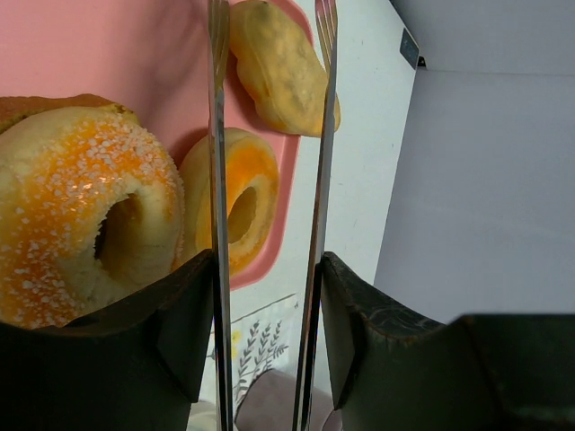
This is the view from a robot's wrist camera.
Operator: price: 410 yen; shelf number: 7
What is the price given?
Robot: The price is 410 yen.
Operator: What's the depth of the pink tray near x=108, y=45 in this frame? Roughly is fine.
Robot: About 6 inches.
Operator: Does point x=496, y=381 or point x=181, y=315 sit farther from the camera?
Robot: Point x=181, y=315.
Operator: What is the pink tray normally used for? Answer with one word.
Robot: Holding
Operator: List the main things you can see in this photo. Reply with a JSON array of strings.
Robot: ["pink tray", "ring-shaped breads", "twisted bread", "gripper fingers", "white surface with a leaf pattern"]
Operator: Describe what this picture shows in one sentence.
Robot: A gripper with two long metal fingers is held over a pink tray of bread-like items, including ring-shaped ones, on a white surface.
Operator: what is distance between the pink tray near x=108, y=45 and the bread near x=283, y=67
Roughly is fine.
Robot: About 4 inches.
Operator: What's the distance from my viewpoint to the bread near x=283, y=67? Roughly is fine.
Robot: About 9 inches.
